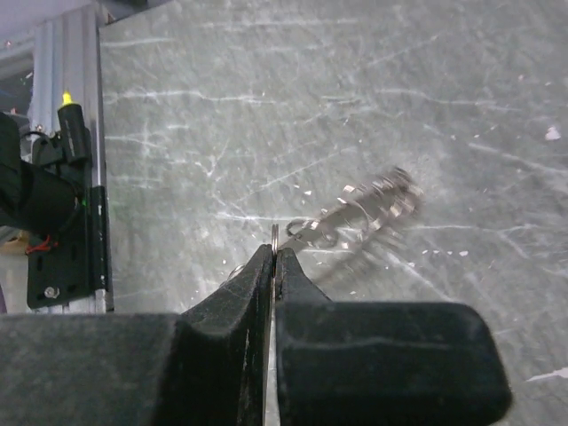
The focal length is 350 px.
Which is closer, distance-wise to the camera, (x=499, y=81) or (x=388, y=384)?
(x=388, y=384)

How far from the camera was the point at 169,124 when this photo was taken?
391mm

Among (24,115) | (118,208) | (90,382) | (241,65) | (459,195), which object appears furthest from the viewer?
(24,115)

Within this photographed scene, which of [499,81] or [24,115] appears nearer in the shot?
[499,81]

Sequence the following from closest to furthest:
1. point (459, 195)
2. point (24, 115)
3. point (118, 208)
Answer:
point (459, 195) < point (118, 208) < point (24, 115)

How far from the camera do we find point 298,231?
324 millimetres

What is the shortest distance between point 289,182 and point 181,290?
0.146 m

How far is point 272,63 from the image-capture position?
0.388 m

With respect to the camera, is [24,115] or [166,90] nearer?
[166,90]

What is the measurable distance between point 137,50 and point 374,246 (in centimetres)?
37.8

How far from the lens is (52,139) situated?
1.302 feet

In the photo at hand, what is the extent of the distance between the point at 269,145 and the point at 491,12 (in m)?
0.266

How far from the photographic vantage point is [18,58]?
0.474 m

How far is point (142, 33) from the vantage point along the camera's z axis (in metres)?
0.443

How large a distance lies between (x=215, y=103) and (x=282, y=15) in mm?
134

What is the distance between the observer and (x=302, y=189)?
336 millimetres

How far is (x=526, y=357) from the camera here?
260mm

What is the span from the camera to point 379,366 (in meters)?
0.036

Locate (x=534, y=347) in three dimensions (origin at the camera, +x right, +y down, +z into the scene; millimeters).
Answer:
(185, 104, 261)

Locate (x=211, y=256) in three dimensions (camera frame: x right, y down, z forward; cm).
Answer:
(-7.5, 4.3, 33.3)

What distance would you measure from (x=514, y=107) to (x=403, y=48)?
0.123 metres

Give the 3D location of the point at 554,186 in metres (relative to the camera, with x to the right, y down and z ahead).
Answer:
(0.223, -0.020, 0.292)

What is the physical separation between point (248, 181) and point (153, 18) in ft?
0.908
